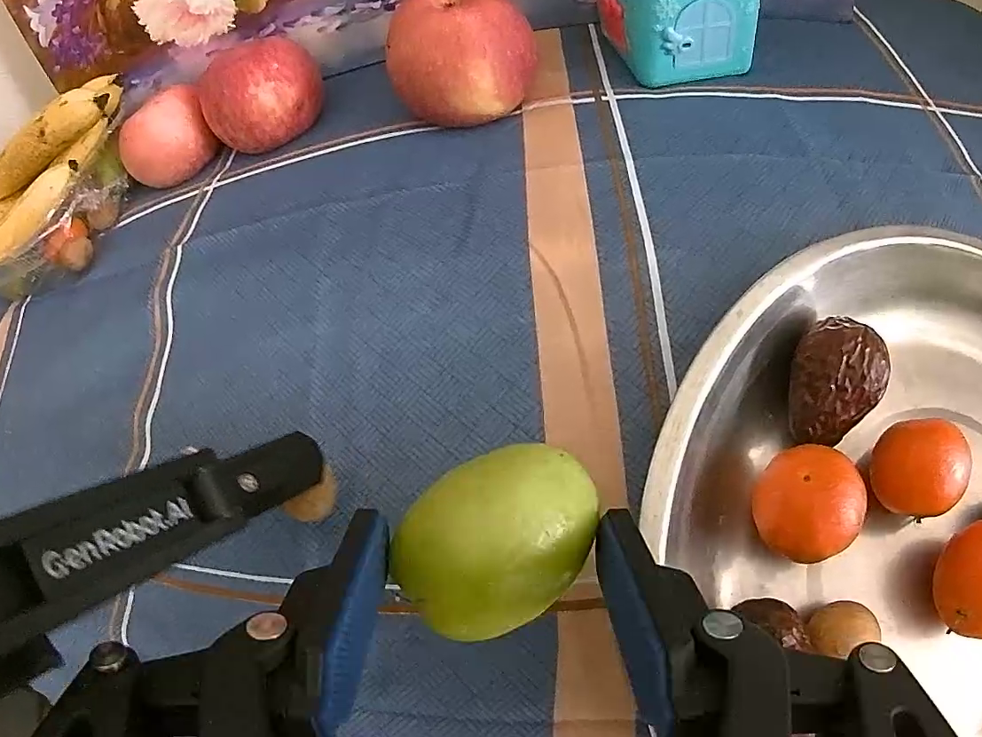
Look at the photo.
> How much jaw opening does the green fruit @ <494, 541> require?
About 1.9 inches
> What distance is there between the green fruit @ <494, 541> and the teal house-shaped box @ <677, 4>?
About 9.4 inches
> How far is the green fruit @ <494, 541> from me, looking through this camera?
About 4.1 inches
